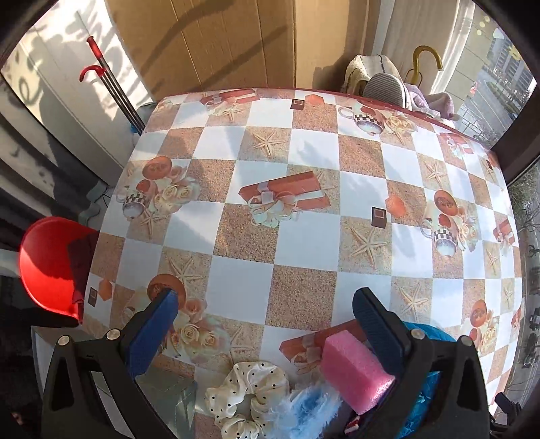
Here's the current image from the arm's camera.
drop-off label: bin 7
Prompt: So how far away from us is the cream polka-dot scrunchie at (246, 392) in this picture?
Response: 15.1 cm

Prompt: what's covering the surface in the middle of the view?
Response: a checked cloth with a seashell and starfish print

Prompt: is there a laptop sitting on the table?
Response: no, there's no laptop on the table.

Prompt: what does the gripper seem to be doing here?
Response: picking up or handling small items

Prompt: Which one is farther, camera-wise: pixel (356, 220) or pixel (260, 64)?
Response: pixel (260, 64)

Prompt: Quick one: depth of the pink foam block at (354, 371)?
Response: 11.6 cm

Prompt: How far off is the checked tablecloth at (304, 243) from whoever took this picture?
Response: 21.5 cm

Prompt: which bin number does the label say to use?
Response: bin 7

